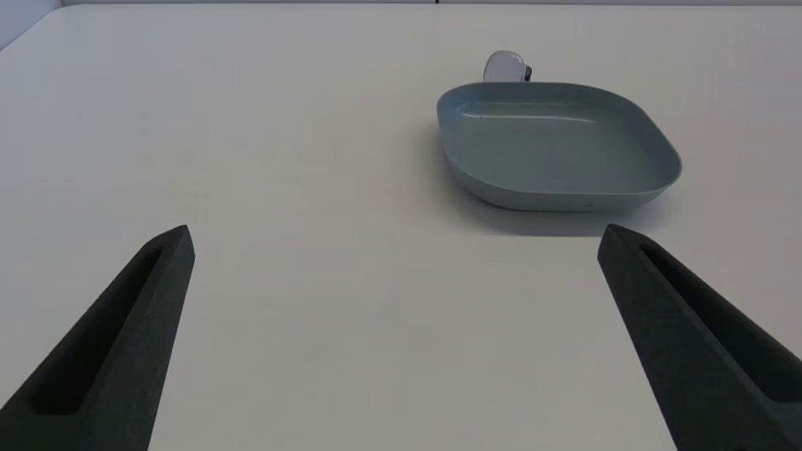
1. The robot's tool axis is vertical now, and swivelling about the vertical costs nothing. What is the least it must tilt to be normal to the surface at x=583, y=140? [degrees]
3°
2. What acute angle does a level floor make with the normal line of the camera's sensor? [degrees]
38°
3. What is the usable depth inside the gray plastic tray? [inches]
0.7in
